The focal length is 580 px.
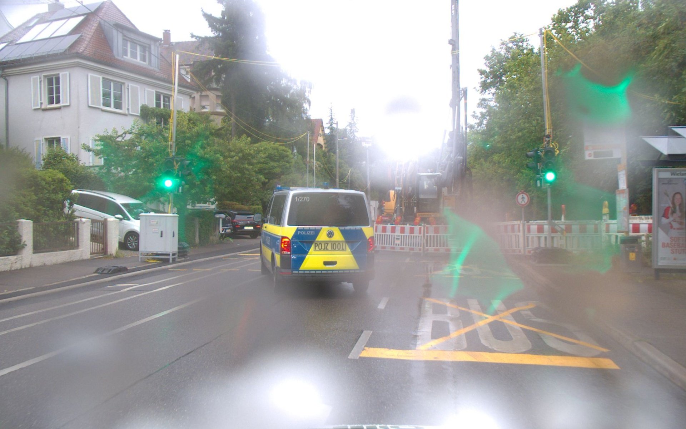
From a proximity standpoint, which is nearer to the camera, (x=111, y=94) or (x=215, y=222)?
(x=215, y=222)

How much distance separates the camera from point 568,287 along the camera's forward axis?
11.0 metres

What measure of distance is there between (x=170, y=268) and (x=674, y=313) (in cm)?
1199

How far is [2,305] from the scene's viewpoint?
9585 millimetres

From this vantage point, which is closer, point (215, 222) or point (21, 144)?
point (215, 222)

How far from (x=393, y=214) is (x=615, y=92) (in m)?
10.7

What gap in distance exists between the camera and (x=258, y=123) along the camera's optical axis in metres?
42.8

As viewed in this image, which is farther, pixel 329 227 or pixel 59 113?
pixel 59 113

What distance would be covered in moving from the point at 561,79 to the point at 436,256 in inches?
497

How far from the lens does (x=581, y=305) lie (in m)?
9.58

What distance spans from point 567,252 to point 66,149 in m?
23.9

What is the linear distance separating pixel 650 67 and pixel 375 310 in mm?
10768

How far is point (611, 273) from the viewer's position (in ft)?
43.3

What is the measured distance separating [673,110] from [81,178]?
21754mm

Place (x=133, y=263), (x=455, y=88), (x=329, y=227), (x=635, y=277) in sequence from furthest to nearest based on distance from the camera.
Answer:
(x=455, y=88)
(x=133, y=263)
(x=635, y=277)
(x=329, y=227)

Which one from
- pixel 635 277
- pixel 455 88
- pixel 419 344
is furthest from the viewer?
pixel 455 88

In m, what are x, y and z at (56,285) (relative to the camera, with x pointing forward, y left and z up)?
(11.81, 5.99, -1.45)

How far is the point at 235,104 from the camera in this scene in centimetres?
4610

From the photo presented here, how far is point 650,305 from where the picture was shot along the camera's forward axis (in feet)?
28.5

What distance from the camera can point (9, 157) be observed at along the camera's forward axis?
2659 cm

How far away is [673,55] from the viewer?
783cm

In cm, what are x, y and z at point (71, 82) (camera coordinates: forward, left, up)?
(2854, 1371, 606)

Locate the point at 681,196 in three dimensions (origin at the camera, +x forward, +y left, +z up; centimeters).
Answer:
(1187, -685, 28)
